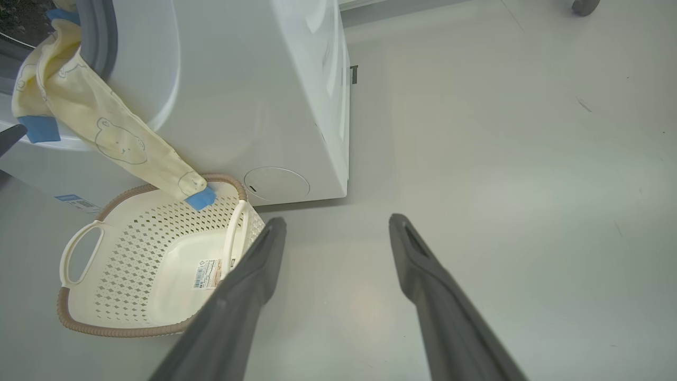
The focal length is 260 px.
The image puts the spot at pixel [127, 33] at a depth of 0.259 metres.
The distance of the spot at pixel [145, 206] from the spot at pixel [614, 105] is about 0.919 metres.
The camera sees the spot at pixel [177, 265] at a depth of 0.526 metres.
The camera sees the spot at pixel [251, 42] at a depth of 0.246 metres.
